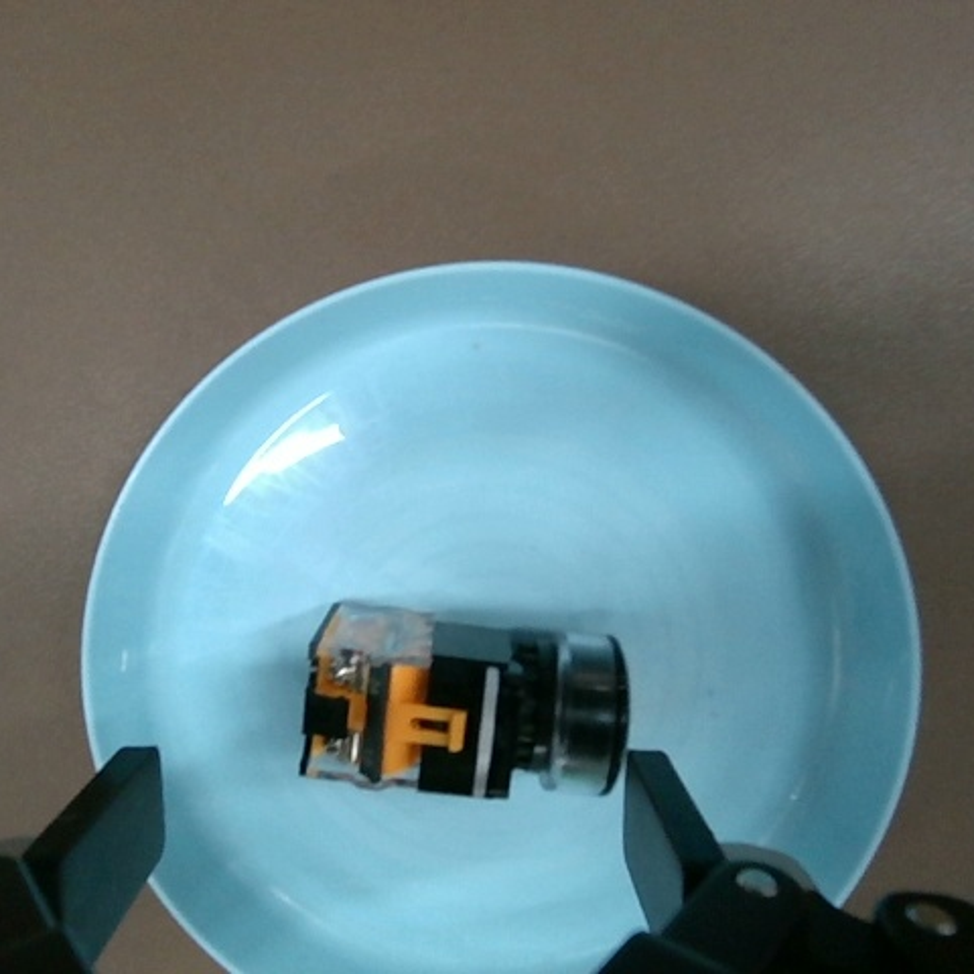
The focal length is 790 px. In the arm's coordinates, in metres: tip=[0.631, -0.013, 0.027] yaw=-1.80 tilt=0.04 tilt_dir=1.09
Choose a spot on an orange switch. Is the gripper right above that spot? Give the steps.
Orange switch: at (459, 705)
Going straight down, the gripper lands at: (393, 793)
Error right in the picture ≈ 0.015 m
Error up in the picture ≈ 0.021 m
Picture right, in the arm's axes = (cos(yaw), sin(yaw)) = (cos(-1.80), sin(-1.80)) = (-0.227, -0.974)
Picture up, in the arm's axes = (-sin(yaw), cos(yaw)) = (0.974, -0.227)
Move = error right × picture right + error up × picture up = 0.015 × (-0.227, -0.974) + 0.021 × (0.974, -0.227) = (0.017, -0.019) m
New position = tip + move = (0.631, -0.013) + (0.017, -0.019) = (0.648, -0.032) m
Distance to move = √(0.017² + (-0.019)²) = 0.025 m
Lined up (within 0.02 m)? 0.025 ≥ 0.02, so no
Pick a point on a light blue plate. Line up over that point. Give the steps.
Light blue plate: at (701, 510)
Going straight down, the gripper lands at: (393, 793)
Error right in the picture ≈ 0.070 m
Error up in the picture ≈ 0.056 m
Picture right, in the arm's axes = (cos(yaw), sin(yaw)) = (cos(-1.80), sin(-1.80)) = (-0.227, -0.974)
Picture up, in the arm's axes = (-sin(yaw), cos(yaw)) = (0.974, -0.227)
Move = error right × picture right + error up × picture up = 0.070 × (-0.227, -0.974) + 0.056 × (0.974, -0.227) = (0.039, -0.081) m
New position = tip + move = (0.631, -0.013) + (0.039, -0.081) = (0.670, -0.094) m
Distance to move = √(0.039² + (-0.081)²) = 0.090 m
Lined up to begin with (within 0.02 m)? 0.090 ≥ 0.02, so no
